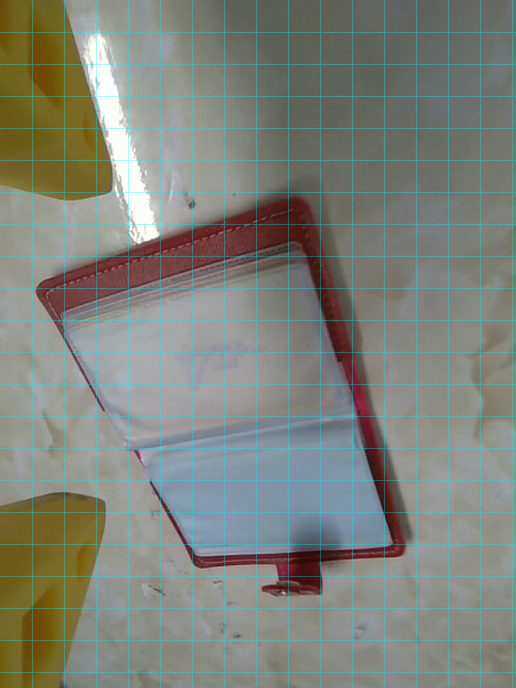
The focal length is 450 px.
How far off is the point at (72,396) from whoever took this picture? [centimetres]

19.5 centimetres.

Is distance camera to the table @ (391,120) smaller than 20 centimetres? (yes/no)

Yes.

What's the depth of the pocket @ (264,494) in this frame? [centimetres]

19.0 centimetres.

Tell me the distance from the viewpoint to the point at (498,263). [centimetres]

14.0 centimetres.

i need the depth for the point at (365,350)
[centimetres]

16.1 centimetres.

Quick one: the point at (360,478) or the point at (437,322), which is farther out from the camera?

The point at (360,478).

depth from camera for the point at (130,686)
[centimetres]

30.7 centimetres.

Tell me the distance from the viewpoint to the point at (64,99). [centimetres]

7.0 centimetres.

